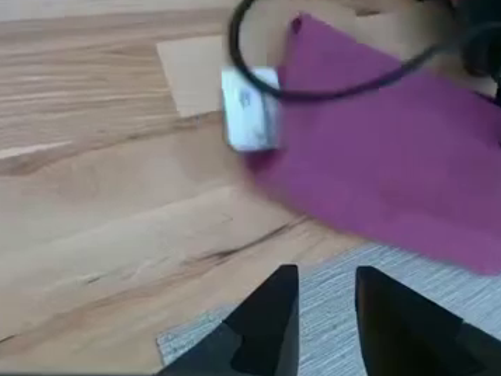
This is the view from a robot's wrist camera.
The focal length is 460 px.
(1) Looking at this frame, how far are the fingertips from the magenta cloth napkin seen at (390, 164)? A rough figure will do. Answer in a sentence.
Solution: The gap from the gripper tips to the magenta cloth napkin seen at (390, 164) is around 24 cm.
(2) Please give the horizontal and the vertical move that line up the jaws with the small white rectangular tag seen at (250, 108). A rough figure will do. Answer in a sentence.
Solution: To face the small white rectangular tag seen at (250, 108) head-on, the hand should translate 4 cm to the left and 2 cm up.
(3) Work out how far the small white rectangular tag seen at (250, 108) is from the camera's viewpoint. A rough figure will do. Answer in a sentence.
Solution: Along the camera's viewing axis, the small white rectangular tag seen at (250, 108) is 28 cm out.
